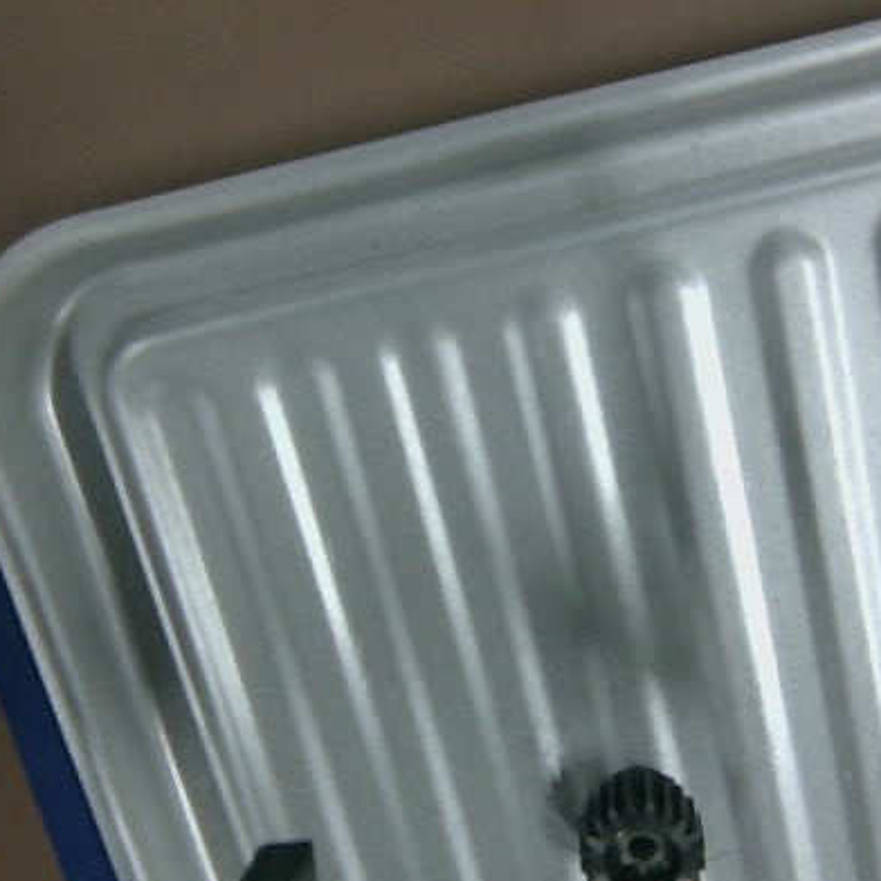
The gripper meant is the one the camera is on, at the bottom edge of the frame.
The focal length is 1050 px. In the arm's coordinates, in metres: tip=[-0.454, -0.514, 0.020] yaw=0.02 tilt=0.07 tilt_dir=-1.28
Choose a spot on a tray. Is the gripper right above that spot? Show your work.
Tray: at (763, 425)
Spot straight below the gripper: (617, 799)
Error right in the image: about 0.024 m
Error up in the image: about 0.064 m
Image right, in the arm's axes = (cos(yaw), sin(yaw)) = (cos(0.02), sin(0.02)) = (1.000, 0.020)
Image up, in the arm's axes = (-sin(yaw), cos(yaw)) = (-0.020, 1.000)
Move = error right * image right + error up * image up = 0.024 * (1.000, 0.020) + 0.064 * (-0.020, 1.000) = (0.023, 0.064) m
Goal = tip + move = (-0.454, -0.514) + (0.023, 0.064) = (-0.431, -0.450) m
Distance to move = sqrt(0.023^2 + 0.064^2) = 0.068 m
Lined up (within 0.02 m)? 0.068 >= 0.02, so no
